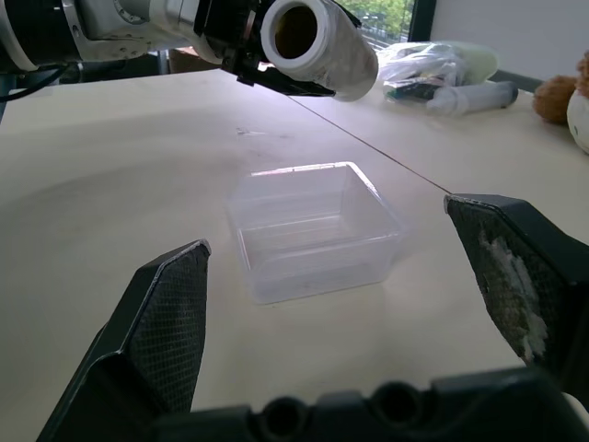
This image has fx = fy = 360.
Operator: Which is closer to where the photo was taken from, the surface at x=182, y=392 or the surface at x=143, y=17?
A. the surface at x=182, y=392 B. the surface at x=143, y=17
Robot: A
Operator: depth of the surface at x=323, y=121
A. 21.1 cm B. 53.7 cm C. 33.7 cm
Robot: B
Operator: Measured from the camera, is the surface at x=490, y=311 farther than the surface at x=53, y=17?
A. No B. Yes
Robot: A
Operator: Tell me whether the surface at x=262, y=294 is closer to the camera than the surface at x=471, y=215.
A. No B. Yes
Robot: A
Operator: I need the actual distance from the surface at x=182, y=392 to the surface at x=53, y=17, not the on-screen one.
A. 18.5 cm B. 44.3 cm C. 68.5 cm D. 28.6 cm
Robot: D
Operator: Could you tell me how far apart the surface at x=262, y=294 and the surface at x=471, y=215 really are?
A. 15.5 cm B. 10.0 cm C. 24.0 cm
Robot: A
